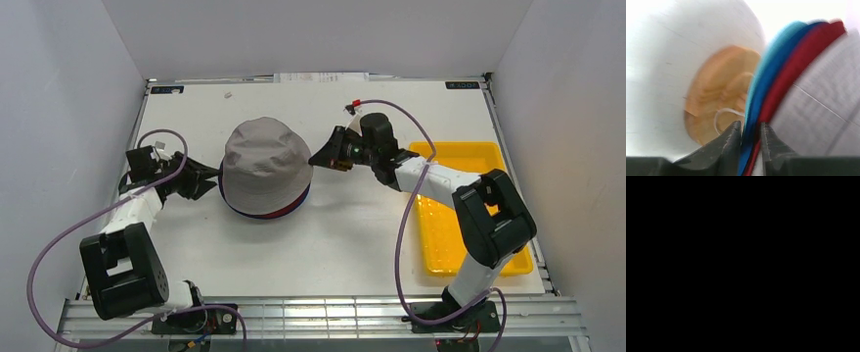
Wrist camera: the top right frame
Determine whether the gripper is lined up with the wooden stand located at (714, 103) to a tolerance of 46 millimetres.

no

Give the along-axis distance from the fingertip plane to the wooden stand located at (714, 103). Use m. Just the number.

0.073

